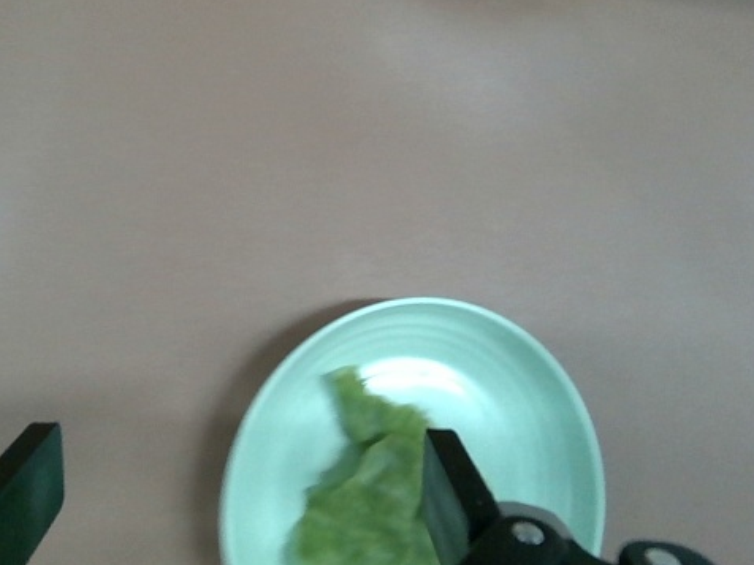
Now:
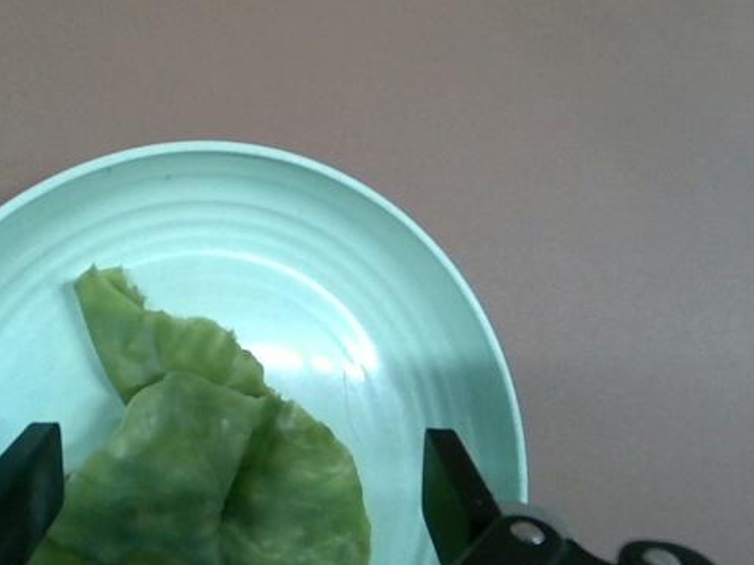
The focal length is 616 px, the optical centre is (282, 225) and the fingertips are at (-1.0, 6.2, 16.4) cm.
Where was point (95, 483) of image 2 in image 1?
[349, 495]
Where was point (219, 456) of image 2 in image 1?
[416, 483]
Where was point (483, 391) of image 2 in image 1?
[575, 442]
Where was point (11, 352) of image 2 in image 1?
[303, 418]
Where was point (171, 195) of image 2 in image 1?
[386, 323]
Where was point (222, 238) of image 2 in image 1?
[413, 345]
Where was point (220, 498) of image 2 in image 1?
[416, 507]
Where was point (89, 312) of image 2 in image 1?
[343, 396]
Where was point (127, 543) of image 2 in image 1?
[365, 529]
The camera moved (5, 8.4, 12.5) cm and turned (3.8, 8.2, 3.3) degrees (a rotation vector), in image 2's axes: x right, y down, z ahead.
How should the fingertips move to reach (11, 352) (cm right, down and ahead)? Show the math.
Match in image 1: (303, 418)
Lens distortion: small
Without the rotation = (303, 418) rotated by (-3.8, -8.2, -3.3) degrees = (227, 466)
Shift in x = 227 - 11 = 216 px
Pixels from centre = 227 - 282 = -55 px
Depth = (focal length * move right - pixels from centre * move ahead) / shift = (616 * 5 - (-55) * 12.5) / 216 = (3080 - (-687.5)) / 216 = 3767.5 / 216 = 17.4 cm
Right of the camera = (x - centre x) * depth / focal length = (11 - 282) * 17.4 / 616 = -7.7 cm
Down from the camera = (y - centre y) * depth / focal length = (352 - 225) * 17.4 / 616 = 3.6 cm
Offset = (right, down, depth) - fingertips = (-7.7, 3.6, 17.4) - (-1.0, 6.2, 16.4) = (-6.7, -2.6, 1.0) cm
Would the fingertips close on that exact spot? no
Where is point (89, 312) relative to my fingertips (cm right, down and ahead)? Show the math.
Match in image 1: (343, 396)
Lens distortion: small
Without the rotation = (343, 396) rotated by (-3.8, -8.2, -3.3) degrees = (266, 439)
Shift in x = 266 - 89 = 177 px
Pixels from centre = 266 - 282 = -16 px
Depth = (focal length * move right - pixels from centre * move ahead) / shift = (616 * 5 - (-16) * 12.5) / 177 = (3080 - (-200)) / 177 = 3280 / 177 = 18.5 cm
Right of the camera = (x - centre x) * depth / focal length = (89 - 282) * 18.5 / 616 = -5.8 cm
Down from the camera = (y - centre y) * depth / focal length = (312 - 225) * 18.5 / 616 = 2.6 cm
Offset = (right, down, depth) - fingertips = (-5.8, 2.6, 18.5) - (-1.0, 6.2, 16.4) = (-4.8, -3.6, 2.1) cm
Would the fingertips close on that exact spot? no
